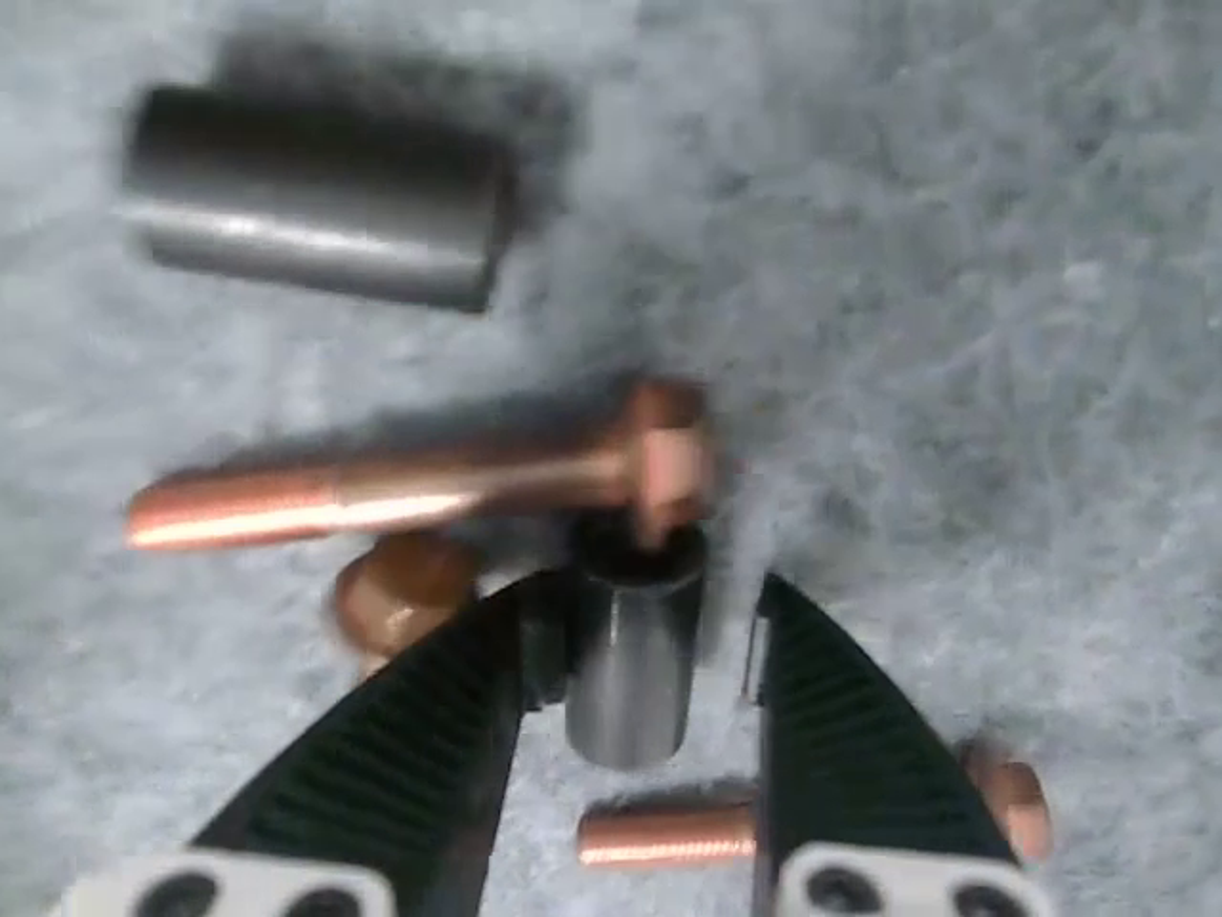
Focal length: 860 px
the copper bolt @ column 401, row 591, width 1.3 cm
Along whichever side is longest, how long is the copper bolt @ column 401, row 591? 1.8 cm
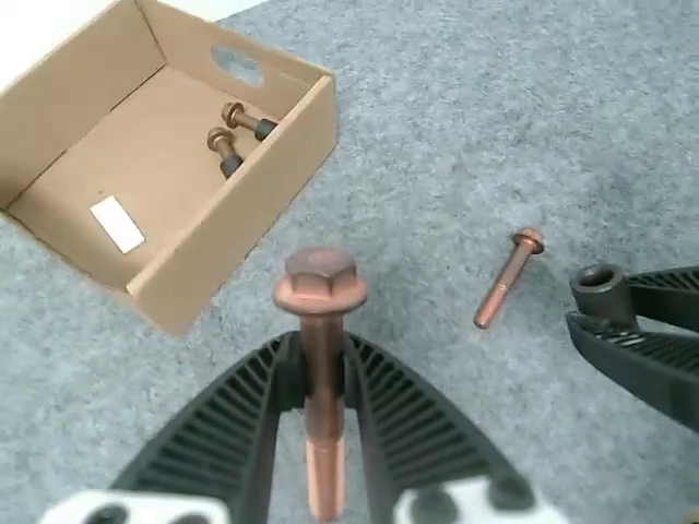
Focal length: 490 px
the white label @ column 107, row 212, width 1.8 cm
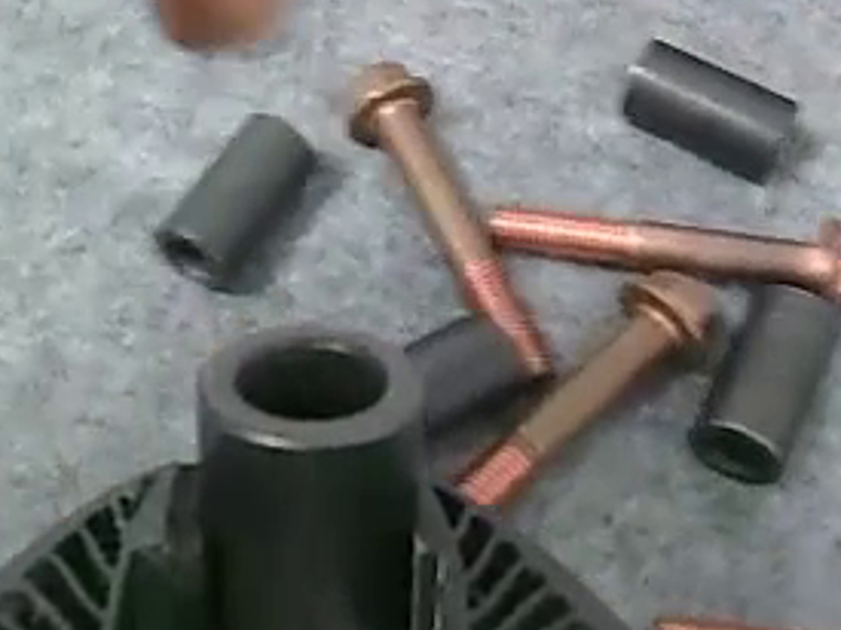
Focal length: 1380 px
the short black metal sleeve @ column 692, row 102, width 1.8 cm
